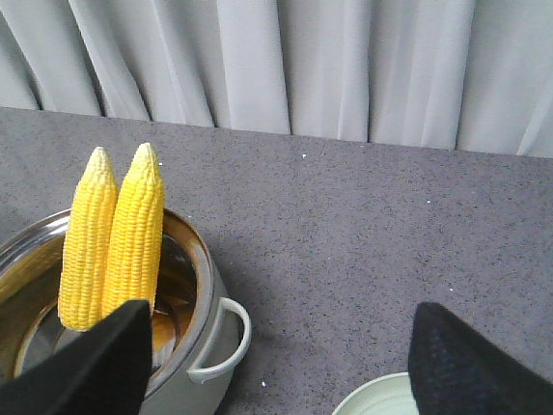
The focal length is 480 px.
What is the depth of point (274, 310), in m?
0.54
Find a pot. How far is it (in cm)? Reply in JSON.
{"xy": [199, 346], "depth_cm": 37.9}
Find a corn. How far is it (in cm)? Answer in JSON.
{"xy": [85, 250], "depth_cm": 44.7}
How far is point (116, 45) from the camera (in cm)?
71.4
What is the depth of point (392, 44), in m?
0.63
